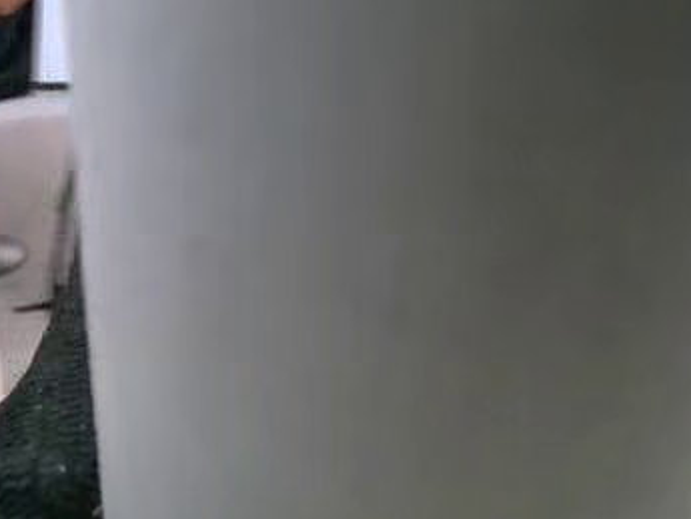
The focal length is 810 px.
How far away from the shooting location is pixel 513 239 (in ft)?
0.152

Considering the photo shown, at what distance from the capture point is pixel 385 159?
4.4cm

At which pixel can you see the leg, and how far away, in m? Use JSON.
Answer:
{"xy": [455, 205], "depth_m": 0.045}

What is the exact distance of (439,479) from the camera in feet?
0.176

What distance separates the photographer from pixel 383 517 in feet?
0.181

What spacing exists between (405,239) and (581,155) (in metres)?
0.010

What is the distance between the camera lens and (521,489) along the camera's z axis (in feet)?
0.178

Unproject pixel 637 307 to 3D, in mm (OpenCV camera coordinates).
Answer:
(16, 3, 49)

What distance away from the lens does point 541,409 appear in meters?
0.051

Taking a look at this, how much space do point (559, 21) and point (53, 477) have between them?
5.2cm

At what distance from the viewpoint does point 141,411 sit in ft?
0.187

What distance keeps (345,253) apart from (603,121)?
0.015 metres

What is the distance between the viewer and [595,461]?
54mm

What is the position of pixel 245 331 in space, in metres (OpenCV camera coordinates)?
(-0.006, 0.004, 0.050)

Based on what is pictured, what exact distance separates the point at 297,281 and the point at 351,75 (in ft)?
0.042
